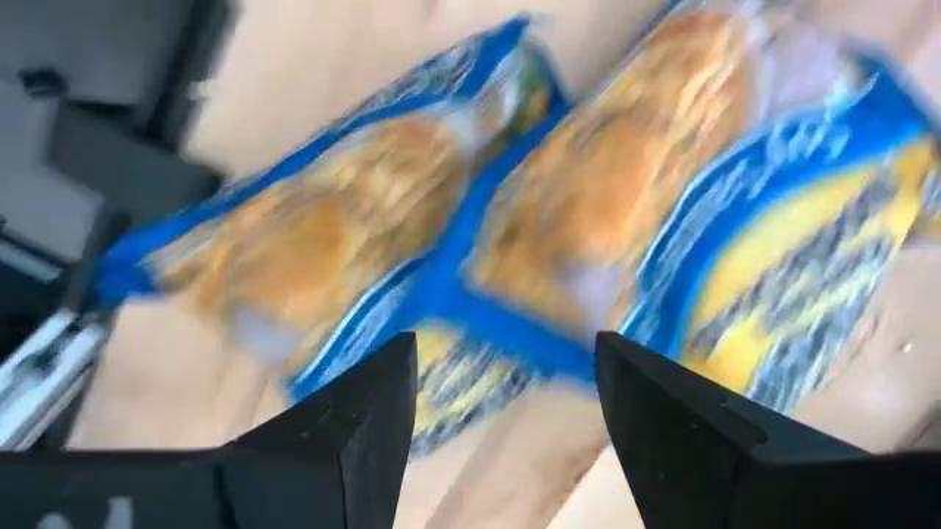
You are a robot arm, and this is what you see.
In gripper coordinates, the offset from the fingertips to the blue-and-yellow noodle packet near (x=288, y=257) is 6.2 cm left, 1.0 cm up and 3.4 cm forward.
